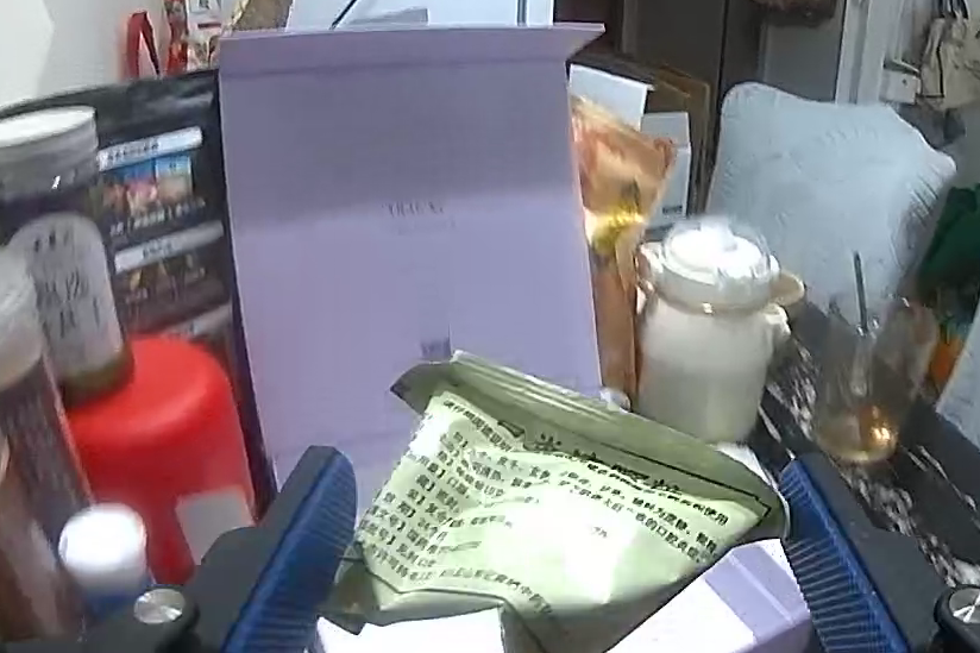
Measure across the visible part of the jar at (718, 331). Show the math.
True span ~ 9.5 cm
Opposite edges: (643, 305), (773, 350)
Apparent span = sqrt((773 - 643)**2 + (350 - 305)**2) = 138 px
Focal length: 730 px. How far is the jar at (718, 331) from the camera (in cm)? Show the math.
Distance = focal length * true span / apparent span = 730 * 9.5 / 138 = 50.3 cm
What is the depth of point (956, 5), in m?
1.939
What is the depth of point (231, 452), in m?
0.298
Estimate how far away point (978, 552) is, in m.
0.412
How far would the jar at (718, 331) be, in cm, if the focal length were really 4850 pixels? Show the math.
Distance = focal length * true span / apparent span = 4850 * 9.5 / 138 = 333.9 cm
